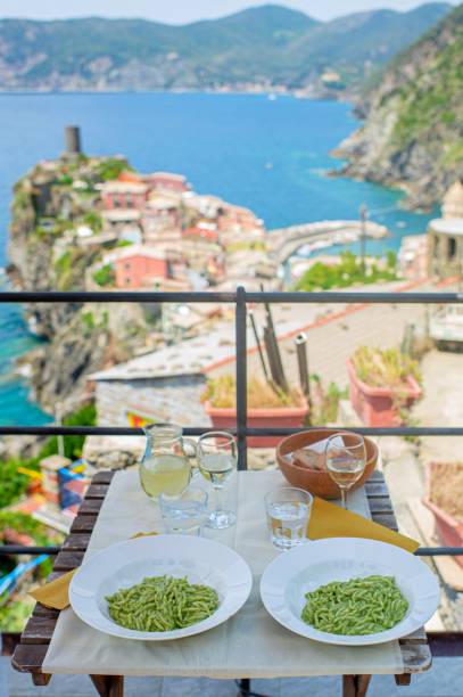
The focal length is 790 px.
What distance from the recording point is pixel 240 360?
1.56m

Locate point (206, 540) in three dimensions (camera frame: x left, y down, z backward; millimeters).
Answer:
(35, 268, -1103)

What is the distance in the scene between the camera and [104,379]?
42.9 ft

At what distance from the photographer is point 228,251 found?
35.1 m

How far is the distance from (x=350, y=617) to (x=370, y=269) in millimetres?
29541

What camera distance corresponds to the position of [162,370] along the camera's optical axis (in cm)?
1223

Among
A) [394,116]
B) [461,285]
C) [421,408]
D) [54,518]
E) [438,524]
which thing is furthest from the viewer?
[394,116]

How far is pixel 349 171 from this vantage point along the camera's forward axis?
62250mm

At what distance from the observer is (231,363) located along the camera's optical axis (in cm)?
1060

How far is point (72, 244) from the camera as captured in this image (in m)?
36.4

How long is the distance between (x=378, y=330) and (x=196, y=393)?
113 inches

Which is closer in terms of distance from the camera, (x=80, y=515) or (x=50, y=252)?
(x=80, y=515)

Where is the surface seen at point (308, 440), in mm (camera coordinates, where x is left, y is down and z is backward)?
(-136, 162, -1389)

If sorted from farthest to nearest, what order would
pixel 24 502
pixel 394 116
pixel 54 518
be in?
pixel 394 116 → pixel 24 502 → pixel 54 518

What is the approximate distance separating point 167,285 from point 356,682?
88.6 feet

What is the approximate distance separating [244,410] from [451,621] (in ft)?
10.7

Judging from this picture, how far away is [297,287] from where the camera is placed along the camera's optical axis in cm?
2758

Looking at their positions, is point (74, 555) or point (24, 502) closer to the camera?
point (74, 555)

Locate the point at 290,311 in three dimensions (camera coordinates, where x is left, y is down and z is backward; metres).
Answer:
(-1.13, -0.71, -15.06)

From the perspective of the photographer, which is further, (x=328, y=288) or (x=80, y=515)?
(x=328, y=288)

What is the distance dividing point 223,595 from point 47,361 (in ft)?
107

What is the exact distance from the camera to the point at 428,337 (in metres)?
8.66

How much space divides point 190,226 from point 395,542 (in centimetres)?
3850
